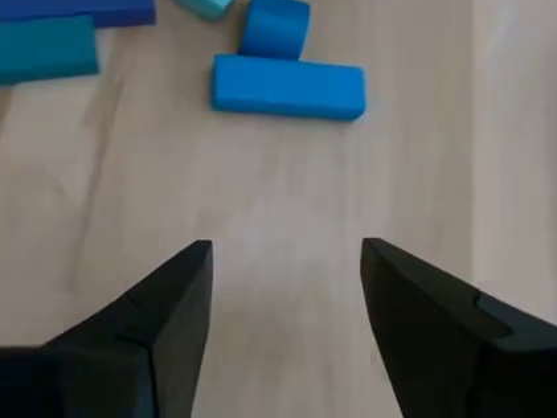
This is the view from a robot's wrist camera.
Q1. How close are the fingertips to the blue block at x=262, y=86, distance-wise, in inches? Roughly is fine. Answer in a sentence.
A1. The blue block at x=262, y=86 lies roughly 5 inches from the fingertips.

